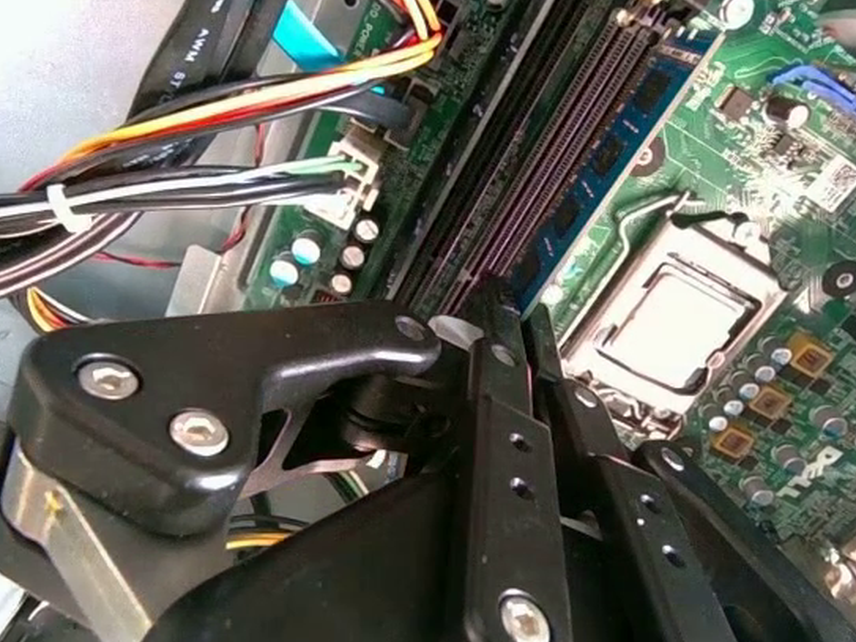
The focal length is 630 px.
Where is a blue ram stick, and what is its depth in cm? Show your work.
Location: (675, 60)
Opposite edges: (518, 298), (695, 31)
Span in the image = sqrt((695 - 518)^2 + (298 - 31)^2) = 320 px
True span ≈ 7.4 cm
Depth = focal length * true span / span in the image = 630 * 7.4 / 320 = 14.6 cm
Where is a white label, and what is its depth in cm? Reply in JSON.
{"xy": [833, 186], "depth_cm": 17.0}
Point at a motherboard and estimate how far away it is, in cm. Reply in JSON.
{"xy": [724, 202], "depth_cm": 17.3}
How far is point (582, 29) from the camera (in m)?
0.145
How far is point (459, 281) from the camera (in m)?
0.179
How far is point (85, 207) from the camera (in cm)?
11.8
